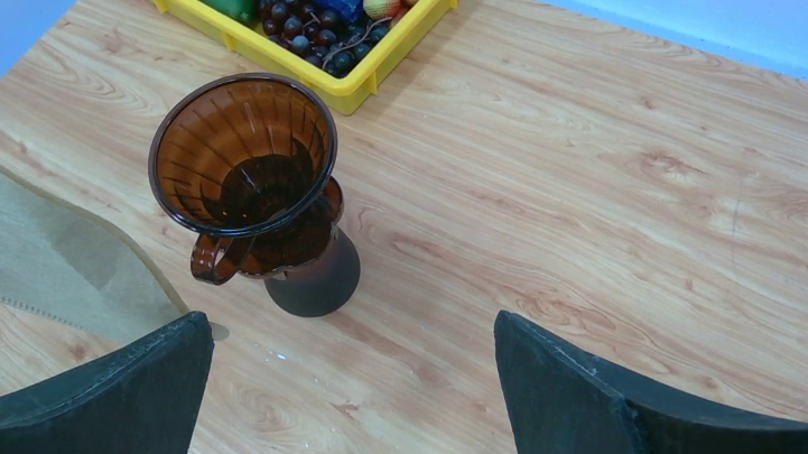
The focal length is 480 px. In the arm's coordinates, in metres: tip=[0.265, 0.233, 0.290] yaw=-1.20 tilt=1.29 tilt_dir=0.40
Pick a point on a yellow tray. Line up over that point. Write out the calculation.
Yellow tray: at (343, 92)
Spot straight below the gripper: (384, 420)
Gap right in the picture ≈ -0.027 m
Gap up in the picture ≈ 0.296 m
Picture right, in the arm's axes = (cos(yaw), sin(yaw)) = (cos(-1.20), sin(-1.20)) = (0.362, -0.932)
Picture up, in the arm's axes = (-sin(yaw), cos(yaw)) = (0.932, 0.362)
Move = gap right · picture right + gap up · picture up = -0.027 · (0.362, -0.932) + 0.296 · (0.932, 0.362) = (0.266, 0.132) m
Target = tip + move = (0.265, 0.233) + (0.266, 0.132) = (0.531, 0.365) m
Distance to move = √(0.266² + 0.132²) = 0.297 m
Lined up before moving (within 0.02 m)? 0.297 ≥ 0.02, so no
